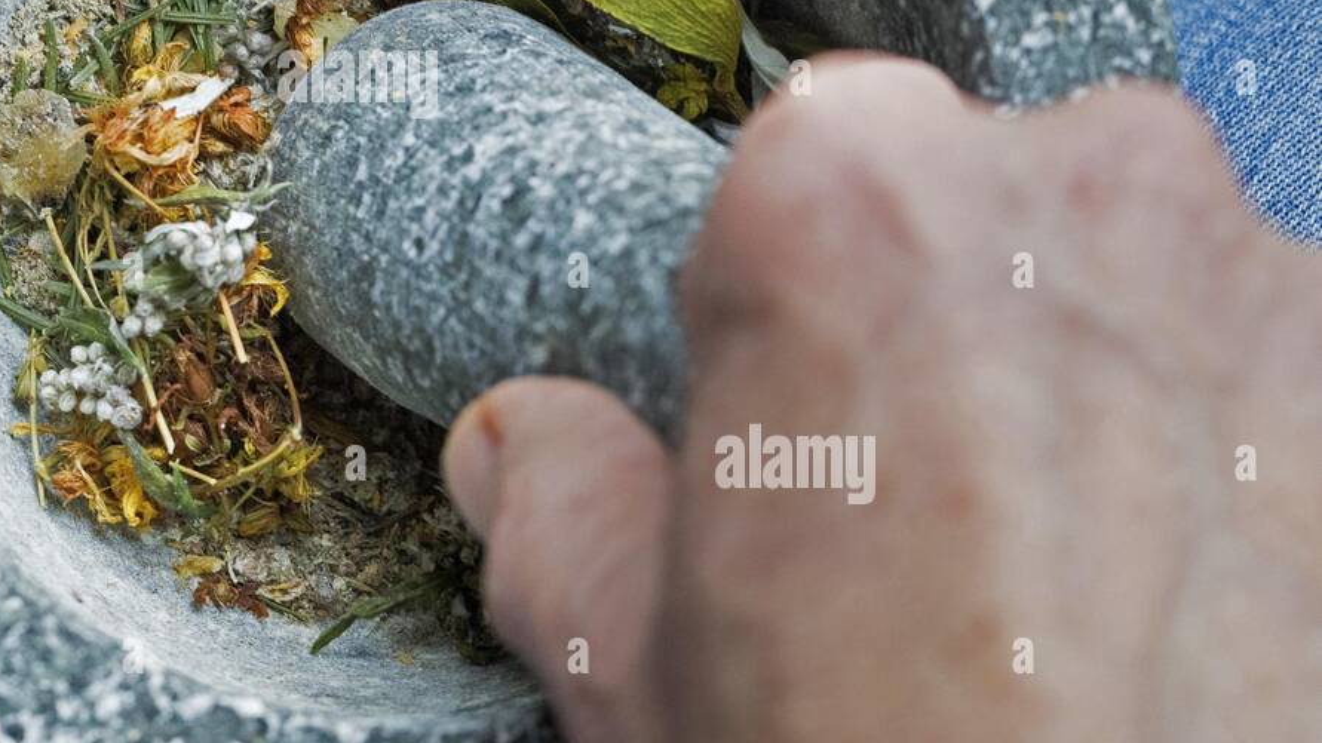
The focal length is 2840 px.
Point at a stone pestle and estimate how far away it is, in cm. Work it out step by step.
Location: (487, 211)
Edges: (281, 116), (668, 297)
Span in pixels = √((668 − 281)² + (297 − 116)²) = 427 px
Physical span ≈ 5.1 cm
Distance = focal length × physical span ÷ span in pixels = 2840 × 5.1 ÷ 427 = 33.9 cm
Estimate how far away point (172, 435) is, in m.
0.350
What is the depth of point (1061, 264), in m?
0.277
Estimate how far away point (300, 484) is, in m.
0.352
